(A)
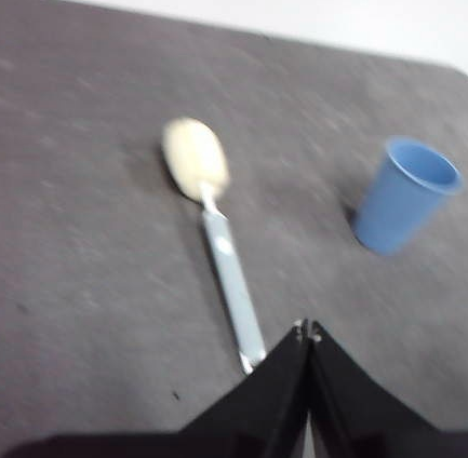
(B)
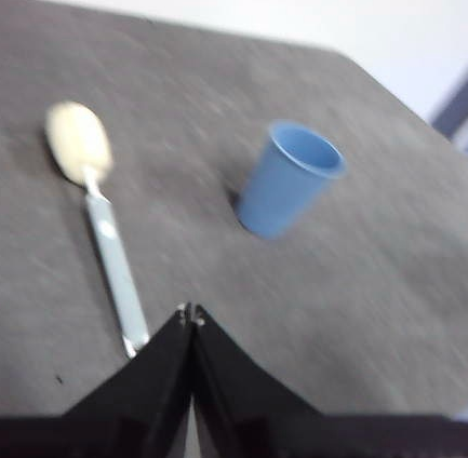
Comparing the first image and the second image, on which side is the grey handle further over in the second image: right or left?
Left
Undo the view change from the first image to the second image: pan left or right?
Left
